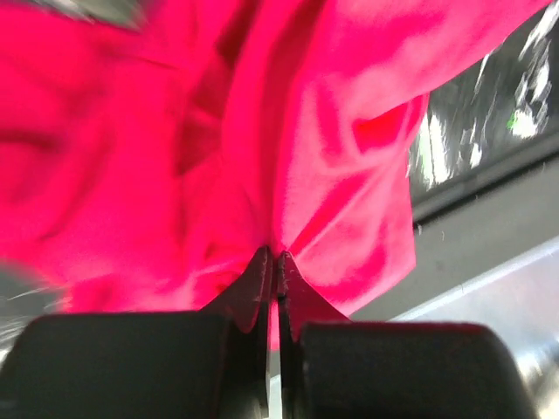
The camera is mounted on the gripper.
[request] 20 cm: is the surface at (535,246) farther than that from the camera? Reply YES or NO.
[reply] YES
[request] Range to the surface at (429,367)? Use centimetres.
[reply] 3 cm
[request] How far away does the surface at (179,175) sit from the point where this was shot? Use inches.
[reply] 7 in
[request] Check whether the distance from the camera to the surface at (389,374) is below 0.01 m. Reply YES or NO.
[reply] NO
